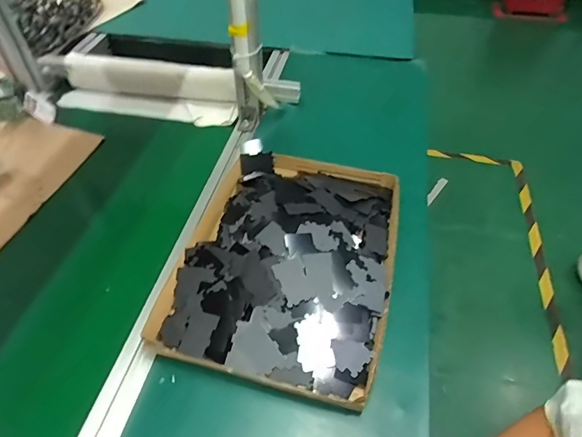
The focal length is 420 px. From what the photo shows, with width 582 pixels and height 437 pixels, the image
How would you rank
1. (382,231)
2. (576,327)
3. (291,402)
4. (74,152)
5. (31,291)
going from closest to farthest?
(291,402) → (382,231) → (74,152) → (31,291) → (576,327)

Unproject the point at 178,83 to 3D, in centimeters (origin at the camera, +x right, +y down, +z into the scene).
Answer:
(-22.3, -26.8, 82.5)

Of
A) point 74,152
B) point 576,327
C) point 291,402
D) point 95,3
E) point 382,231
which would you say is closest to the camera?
point 291,402

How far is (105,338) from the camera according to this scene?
3.112 ft

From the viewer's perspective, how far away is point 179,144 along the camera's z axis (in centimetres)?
88.2

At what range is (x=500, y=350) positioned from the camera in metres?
1.294

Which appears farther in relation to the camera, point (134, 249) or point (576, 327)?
point (576, 327)

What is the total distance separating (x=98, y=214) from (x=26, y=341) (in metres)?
0.300

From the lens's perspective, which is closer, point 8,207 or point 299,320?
point 299,320

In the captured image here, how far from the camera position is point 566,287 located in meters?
1.403

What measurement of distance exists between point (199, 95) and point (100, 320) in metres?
0.556

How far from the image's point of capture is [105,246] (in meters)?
0.961

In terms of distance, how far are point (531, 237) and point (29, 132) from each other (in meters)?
1.601

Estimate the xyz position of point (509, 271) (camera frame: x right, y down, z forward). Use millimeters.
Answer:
(758, 185, 1442)

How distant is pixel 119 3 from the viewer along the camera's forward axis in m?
1.165

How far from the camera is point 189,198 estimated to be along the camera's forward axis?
938mm

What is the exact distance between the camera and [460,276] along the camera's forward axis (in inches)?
56.04

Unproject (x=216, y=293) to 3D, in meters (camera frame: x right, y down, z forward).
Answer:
(-0.088, 0.089, 0.491)

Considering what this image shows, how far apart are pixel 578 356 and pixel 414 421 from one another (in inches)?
48.74

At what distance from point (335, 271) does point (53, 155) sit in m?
0.520

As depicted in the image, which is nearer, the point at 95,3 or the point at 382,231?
the point at 382,231

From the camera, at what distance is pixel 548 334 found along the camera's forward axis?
1343mm

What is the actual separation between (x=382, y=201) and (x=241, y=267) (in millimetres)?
238
